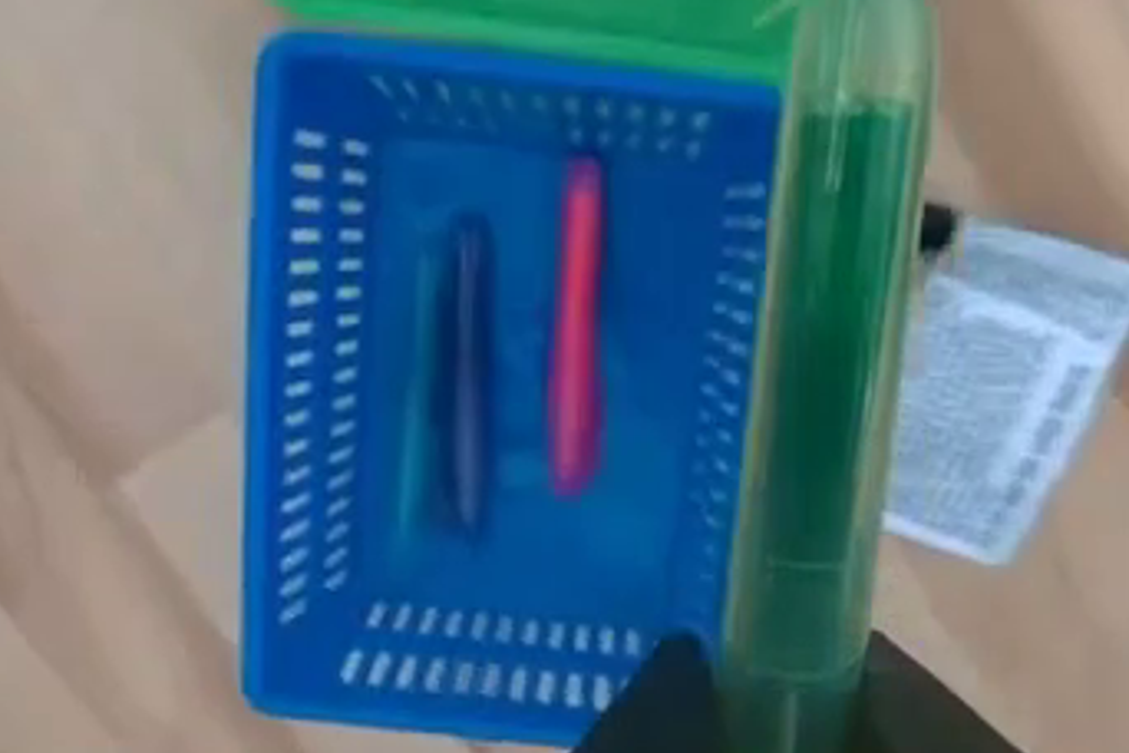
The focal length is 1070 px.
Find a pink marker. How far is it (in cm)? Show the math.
Location: (576, 358)
Edges: (573, 493), (578, 160)
Apparent size = √((578 − 573)² + (493 − 160)²) = 333 px
Real size ≈ 8.7 cm
Distance = focal length × real size ÷ apparent size = 1070 × 8.7 ÷ 333 = 28.0 cm
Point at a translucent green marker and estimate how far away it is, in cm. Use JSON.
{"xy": [869, 47], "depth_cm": 6.8}
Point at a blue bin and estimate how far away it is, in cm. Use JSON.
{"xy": [420, 629], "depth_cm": 29.1}
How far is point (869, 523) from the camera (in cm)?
8.0
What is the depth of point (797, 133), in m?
0.072
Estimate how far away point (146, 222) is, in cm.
28.3
